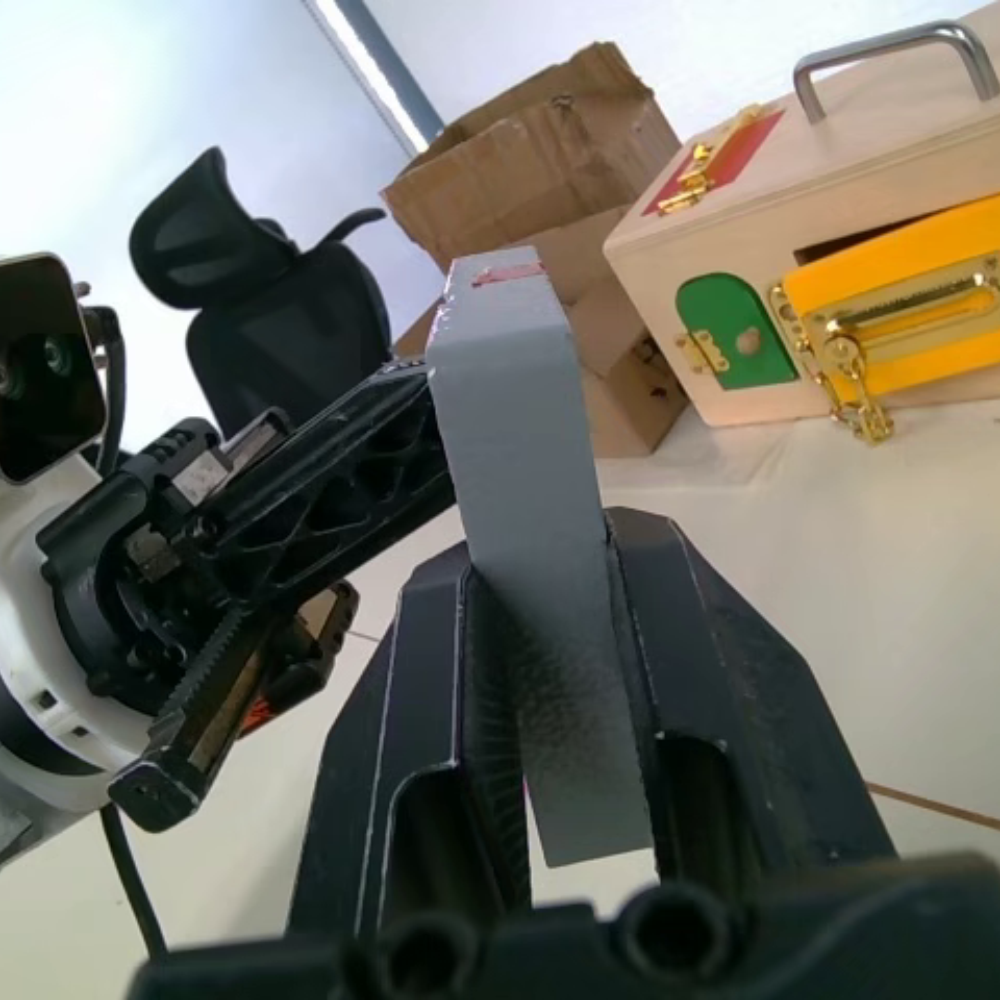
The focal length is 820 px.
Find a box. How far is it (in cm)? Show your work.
Position in the image: (565, 146)
Edge pixels: (411, 234), (653, 100)
Span in the image = sqrt((653 - 411)^2 + (234 - 100)^2) = 277 px
Real span ≈ 19.9 cm
Depth = focal length * real span / span in the image = 820 * 19.9 / 277 = 58.9 cm
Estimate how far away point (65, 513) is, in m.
0.154
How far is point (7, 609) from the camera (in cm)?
14.8
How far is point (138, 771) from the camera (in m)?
0.124
